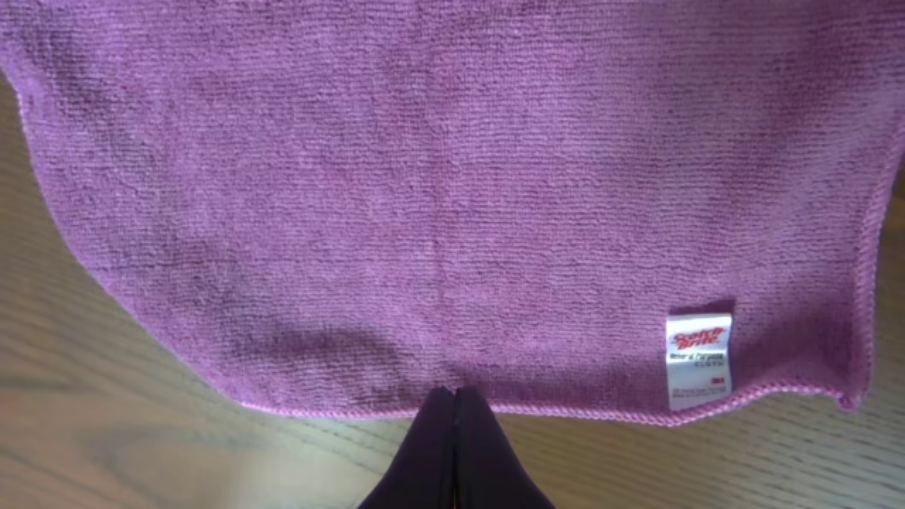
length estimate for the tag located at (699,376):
3 cm
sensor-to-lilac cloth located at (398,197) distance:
16 cm
